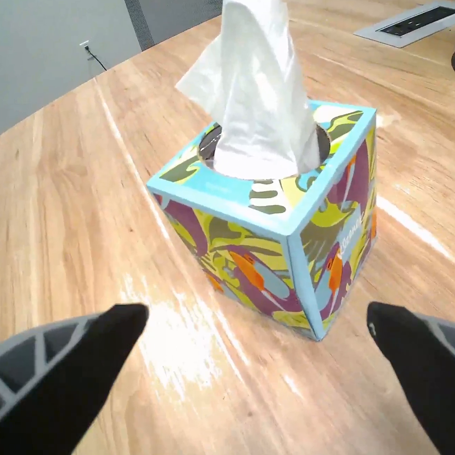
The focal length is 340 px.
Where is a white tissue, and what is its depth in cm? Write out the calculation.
Position in the image: (257, 92)
Edges: (221, 8), (264, 178)
Size in pixels = sqrt((264 - 221)^2 + (178 - 8)^2) = 175 px
True size ≈ 8.9 cm
Distance = focal length * true size / size in pixels = 340 * 8.9 / 175 = 17.3 cm
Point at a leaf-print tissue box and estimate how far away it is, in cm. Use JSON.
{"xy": [264, 252], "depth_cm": 18.3}
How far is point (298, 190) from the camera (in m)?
0.176
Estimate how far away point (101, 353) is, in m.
0.085
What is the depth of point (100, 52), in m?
2.303
